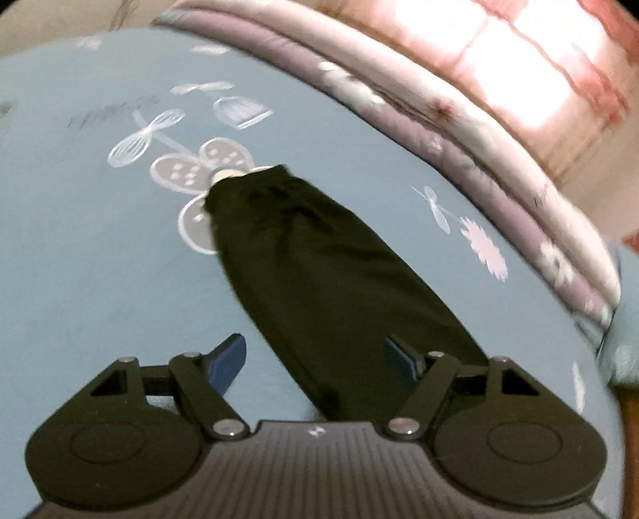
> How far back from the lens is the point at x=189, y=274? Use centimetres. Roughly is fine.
22
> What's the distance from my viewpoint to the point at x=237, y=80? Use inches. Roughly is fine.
20
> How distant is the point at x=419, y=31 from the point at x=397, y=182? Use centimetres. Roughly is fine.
186
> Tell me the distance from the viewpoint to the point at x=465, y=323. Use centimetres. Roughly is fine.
35
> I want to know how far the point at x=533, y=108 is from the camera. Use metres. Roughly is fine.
1.42
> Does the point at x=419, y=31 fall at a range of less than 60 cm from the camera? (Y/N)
N.
